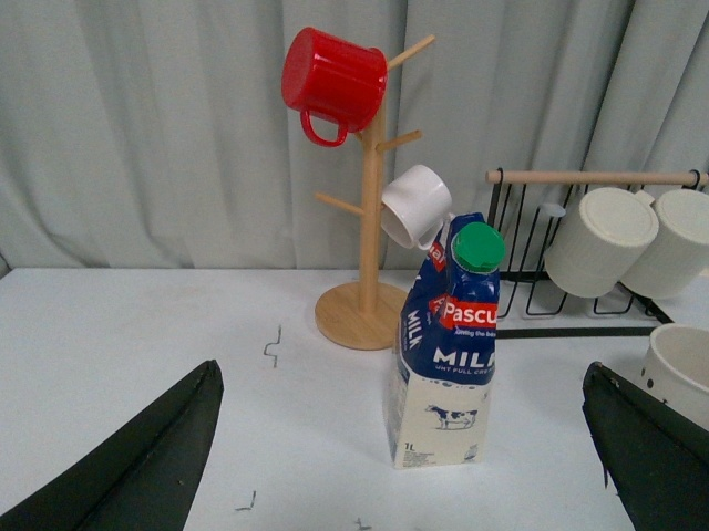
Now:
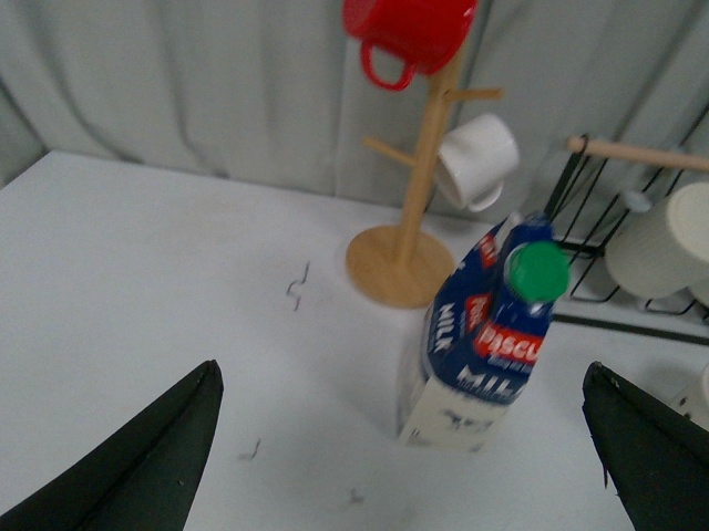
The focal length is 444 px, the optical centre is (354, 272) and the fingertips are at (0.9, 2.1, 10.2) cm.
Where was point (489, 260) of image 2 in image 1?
[441, 263]
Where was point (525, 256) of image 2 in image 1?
[464, 235]
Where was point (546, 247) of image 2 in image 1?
[480, 225]
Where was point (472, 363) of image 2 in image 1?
[442, 344]
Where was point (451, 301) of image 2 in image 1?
[415, 308]
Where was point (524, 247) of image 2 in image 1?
[462, 230]
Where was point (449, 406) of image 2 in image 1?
[433, 400]
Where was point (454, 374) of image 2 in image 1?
[430, 359]
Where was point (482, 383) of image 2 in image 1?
[456, 360]
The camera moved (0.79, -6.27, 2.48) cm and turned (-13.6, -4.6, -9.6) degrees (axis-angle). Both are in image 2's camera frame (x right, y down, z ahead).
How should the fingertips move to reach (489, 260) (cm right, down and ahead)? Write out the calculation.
Same point in image 1: (441, 263)
Lens distortion: small
Corrected for the turn = (441, 263) rotated by (13.6, 4.6, 9.6) degrees = (491, 173)
Parallax in y = 173 − 260 = -87 px
Pixels from centre = 173 − 272 = -99 px
Depth = (focal length × move down − pixels from centre × move ahead) / parallax = (444 × (-6.27) − (-99) × 2.48) / (-87) = (-2783.88 − (-245.52)) / (-87) = -2538.36 / (-87) = 29.2 cm
Right of the camera = (x − centre x) × depth / focal length = (489 − 354) × 29.2 / 444 = 8.9 cm
Down from the camera = (y − centre y) × depth / focal length = (260 − 272) × 29.2 / 444 = -0.8 cm
From the fingertips = (right, down, depth) − fingertips = (8.9, -0.8, 29.2) − (0.9, 2.1, 10.2) = (8.0, -2.9, 19.0) cm
Between the fingers? no
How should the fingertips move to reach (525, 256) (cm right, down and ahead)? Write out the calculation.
Same point in image 1: (464, 235)
Lens distortion: small
Corrected for the turn = (464, 235) rotated by (13.6, 4.6, 9.6) degrees = (523, 147)
Parallax in y = 147 − 256 = -109 px
Pixels from centre = 147 − 272 = -125 px
Depth = (focal length × move down − pixels from centre × move ahead) / parallax = (444 × (-6.27) − (-125) × 2.48) / (-109) = (-2783.88 − (-310)) / (-109) = -2473.88 / (-109) = 22.7 cm
Right of the camera = (x − centre x) × depth / focal length = (525 − 354) × 22.7 / 444 = 8.7 cm
Down from the camera = (y − centre y) × depth / focal length = (256 − 272) × 22.7 / 444 = -0.8 cm
From the fingertips = (right, down, depth) − fingertips = (8.7, -0.8, 22.7) − (0.9, 2.1, 10.2) = (7.8, -2.9, 12.5) cm
Between the fingers? no
